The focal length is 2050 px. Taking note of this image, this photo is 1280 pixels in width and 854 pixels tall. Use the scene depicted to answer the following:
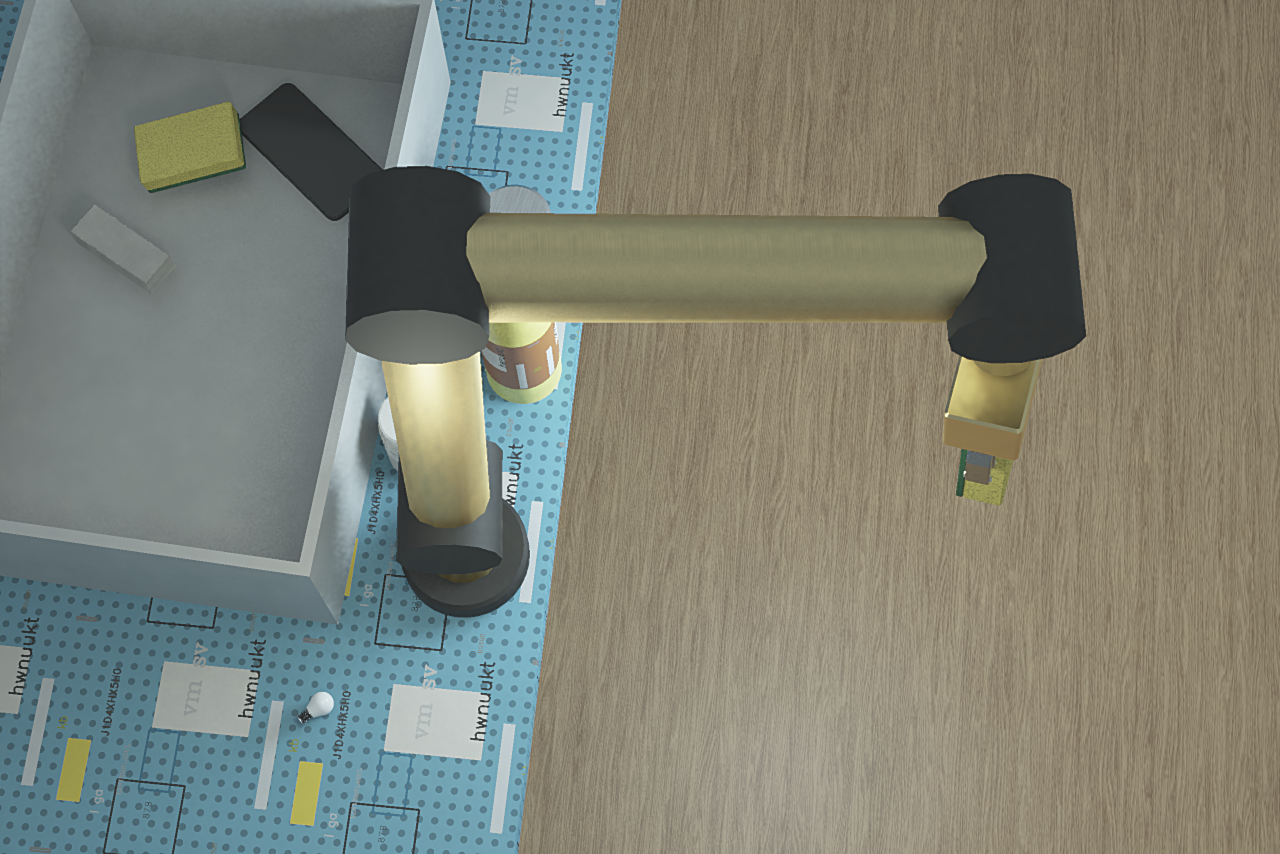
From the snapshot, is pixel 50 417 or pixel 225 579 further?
pixel 50 417

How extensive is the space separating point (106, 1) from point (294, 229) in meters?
0.30

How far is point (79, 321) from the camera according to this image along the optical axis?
2.09 metres

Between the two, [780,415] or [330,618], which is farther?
[780,415]

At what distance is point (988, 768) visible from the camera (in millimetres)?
2832

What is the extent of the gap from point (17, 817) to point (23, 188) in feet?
2.04

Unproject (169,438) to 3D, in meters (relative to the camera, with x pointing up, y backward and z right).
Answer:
(-0.011, -2.048, -0.469)

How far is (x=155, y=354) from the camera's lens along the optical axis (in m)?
2.08

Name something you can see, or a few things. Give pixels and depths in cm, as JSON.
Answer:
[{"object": "bulb", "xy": [317, 707], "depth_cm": 193.5}, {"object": "phone", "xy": [307, 149], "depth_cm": 214.8}]

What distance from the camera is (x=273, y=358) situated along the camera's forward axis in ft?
6.81

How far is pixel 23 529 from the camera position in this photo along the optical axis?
1842 millimetres

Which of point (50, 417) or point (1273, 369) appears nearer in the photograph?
point (50, 417)

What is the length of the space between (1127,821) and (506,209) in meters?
1.35

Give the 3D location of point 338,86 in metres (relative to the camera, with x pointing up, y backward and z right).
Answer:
(0.362, -2.182, -0.320)

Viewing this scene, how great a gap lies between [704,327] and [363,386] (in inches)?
46.33

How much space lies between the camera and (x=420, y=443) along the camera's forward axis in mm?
1592

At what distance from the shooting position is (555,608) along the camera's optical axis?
291.8 centimetres

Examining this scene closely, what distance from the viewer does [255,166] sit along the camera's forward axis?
2.15 meters
